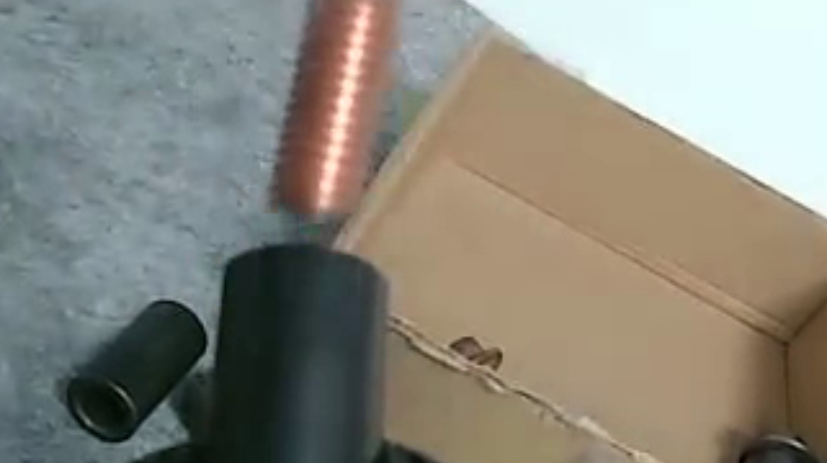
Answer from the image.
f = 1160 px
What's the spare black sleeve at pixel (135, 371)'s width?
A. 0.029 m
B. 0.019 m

B

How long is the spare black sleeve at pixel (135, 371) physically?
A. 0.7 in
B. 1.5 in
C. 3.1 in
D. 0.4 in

B

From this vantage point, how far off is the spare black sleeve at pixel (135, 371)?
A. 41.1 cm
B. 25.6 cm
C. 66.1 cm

B

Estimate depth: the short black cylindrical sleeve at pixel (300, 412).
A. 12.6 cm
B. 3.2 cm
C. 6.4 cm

A

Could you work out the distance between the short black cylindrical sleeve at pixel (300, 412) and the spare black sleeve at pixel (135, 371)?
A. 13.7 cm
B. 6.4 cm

A

